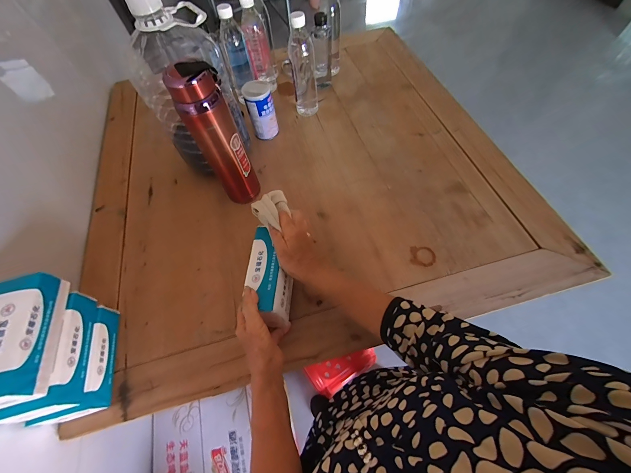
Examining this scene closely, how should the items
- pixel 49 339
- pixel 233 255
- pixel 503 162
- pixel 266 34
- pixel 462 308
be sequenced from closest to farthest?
pixel 49 339 < pixel 462 308 < pixel 233 255 < pixel 503 162 < pixel 266 34

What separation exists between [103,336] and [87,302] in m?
0.063

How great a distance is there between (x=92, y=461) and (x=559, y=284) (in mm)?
886

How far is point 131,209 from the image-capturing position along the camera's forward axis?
63.2cm

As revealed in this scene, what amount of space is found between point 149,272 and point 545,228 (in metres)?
0.797

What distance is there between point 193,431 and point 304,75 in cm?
86.3

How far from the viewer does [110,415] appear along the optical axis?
43.7cm

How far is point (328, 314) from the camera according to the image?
479mm

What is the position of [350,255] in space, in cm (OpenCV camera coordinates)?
(6.9, 3.7, 53.6)

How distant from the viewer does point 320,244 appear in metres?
0.554

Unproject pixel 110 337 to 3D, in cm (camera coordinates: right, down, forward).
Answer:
(-35.6, 17.6, 47.1)

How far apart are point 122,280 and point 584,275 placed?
876 mm

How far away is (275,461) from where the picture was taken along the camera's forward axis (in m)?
0.316

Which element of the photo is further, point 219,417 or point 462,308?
point 219,417

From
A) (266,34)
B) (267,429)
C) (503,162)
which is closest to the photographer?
(267,429)

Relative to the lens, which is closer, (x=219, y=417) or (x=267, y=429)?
(x=267, y=429)

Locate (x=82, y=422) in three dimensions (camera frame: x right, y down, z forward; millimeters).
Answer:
(-372, 297, 434)

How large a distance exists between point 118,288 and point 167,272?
3.76 inches

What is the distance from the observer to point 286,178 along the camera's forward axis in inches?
25.11

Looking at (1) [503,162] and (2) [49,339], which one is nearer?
(2) [49,339]

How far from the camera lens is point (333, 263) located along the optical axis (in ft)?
1.727

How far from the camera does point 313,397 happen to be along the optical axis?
1154 millimetres

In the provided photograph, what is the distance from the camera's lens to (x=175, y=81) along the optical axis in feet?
1.274
